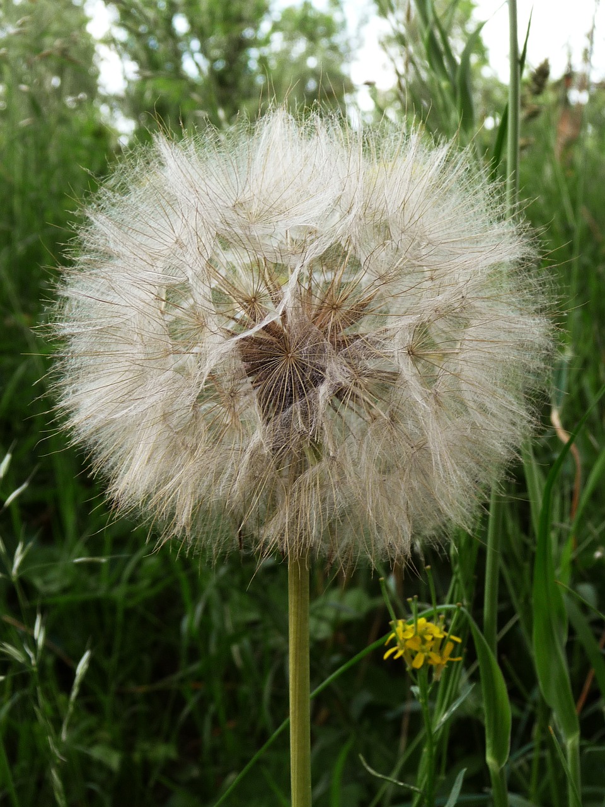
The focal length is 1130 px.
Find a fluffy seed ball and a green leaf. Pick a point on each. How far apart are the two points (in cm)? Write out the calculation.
Fluffy seed ball: pixel (300, 337), depth ~ 24.5 cm
Green leaf: pixel (492, 703), depth ~ 25.4 cm
Gap across the image ~ 9.3 cm
Depth gap = 25.4 - 24.5 = 0.9 cm
Distance = sqrt(gap across the image**2 + depth gap**2) = sqrt(9.3**2 + 0.9**2) = 9.3 cm
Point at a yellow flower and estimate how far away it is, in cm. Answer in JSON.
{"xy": [422, 644], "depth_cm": 25.2}
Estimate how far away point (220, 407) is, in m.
0.250
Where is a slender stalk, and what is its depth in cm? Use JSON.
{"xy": [495, 503], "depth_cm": 26.0}
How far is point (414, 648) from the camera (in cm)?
25.0
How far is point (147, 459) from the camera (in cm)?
25.3
